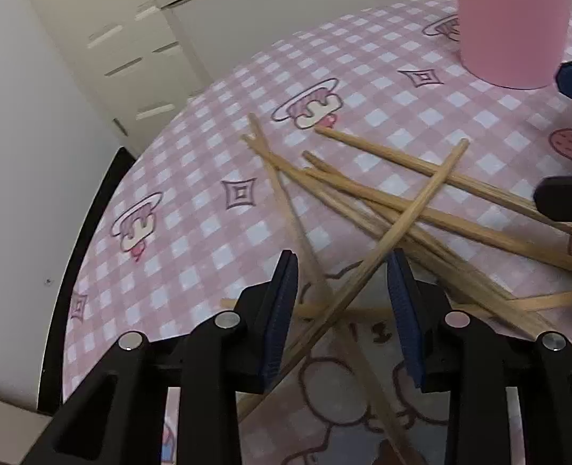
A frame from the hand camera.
Input: What distance separates the surface at [191, 19] from the camera in millimeters? Leave out the unit.
Output: 416
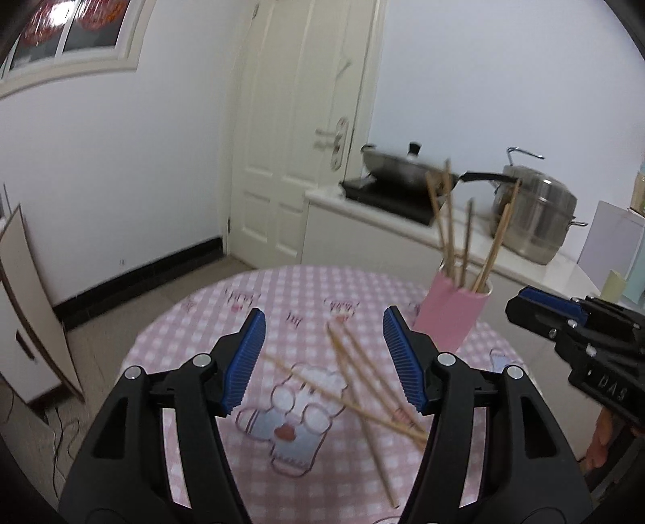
Input: What distance separates the surface at [173, 193] from the camera in millimeters? Leave out the unit.
Output: 1296
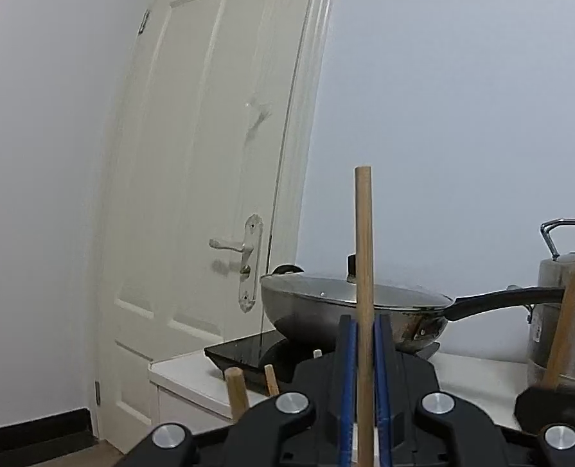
Input: What distance separates the surface at [335, 126] from the camera in millimeters? Leave out the unit.
Output: 957
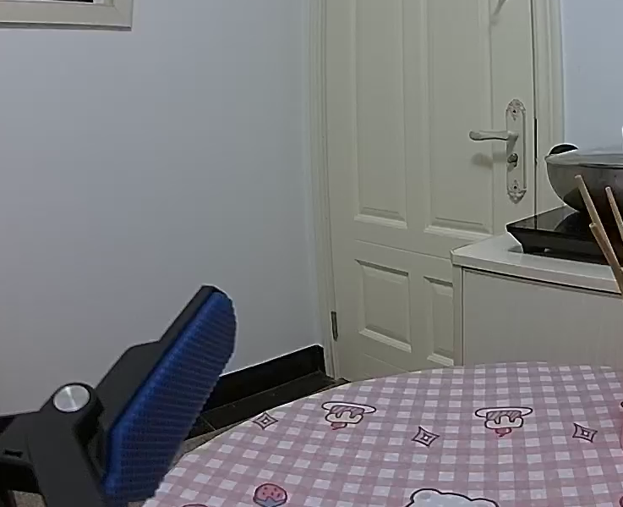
Input: What distance separates the surface at [573, 265] from the camera in millimeters? Leave out the unit.
Output: 685
